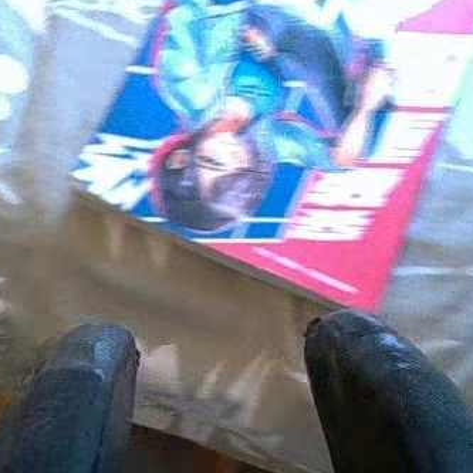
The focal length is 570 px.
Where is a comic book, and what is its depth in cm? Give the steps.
Location: (270, 128)
Endpoints: (146, 39), (433, 147)
Apparent size = √((433 - 146)² + (147 - 39)²) = 307 px
Physical size ≈ 14.4 cm
Depth = focal length × physical size / apparent size = 570 × 14.4 / 307 = 26.7 cm
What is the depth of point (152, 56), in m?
0.27
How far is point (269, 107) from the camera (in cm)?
26.7
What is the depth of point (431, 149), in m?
0.27
